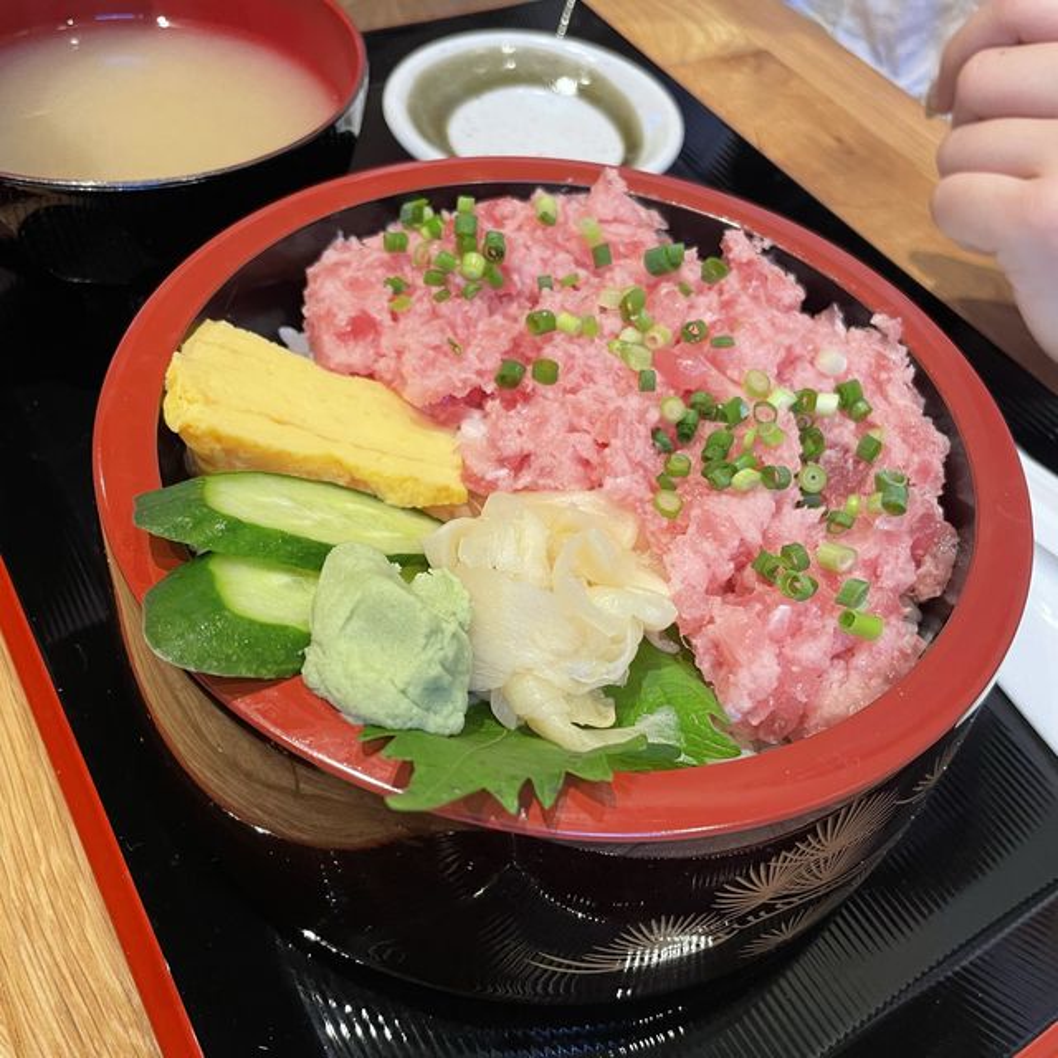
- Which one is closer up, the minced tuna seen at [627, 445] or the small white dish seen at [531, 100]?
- The minced tuna.
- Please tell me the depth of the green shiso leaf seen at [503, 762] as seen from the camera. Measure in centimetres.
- About 27.5 centimetres.
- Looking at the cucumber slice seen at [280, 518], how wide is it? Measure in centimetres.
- About 1.6 centimetres.
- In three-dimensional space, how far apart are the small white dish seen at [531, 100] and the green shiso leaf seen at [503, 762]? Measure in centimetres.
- About 33.5 centimetres.
